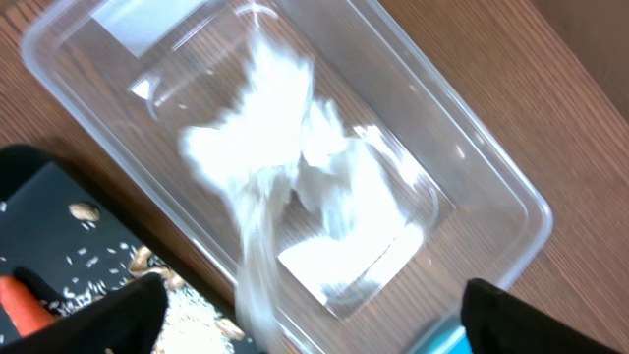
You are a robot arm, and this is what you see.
Is the TCP nearer the orange carrot @ (18, 305) or the crumpled white napkin @ (265, 147)? the crumpled white napkin
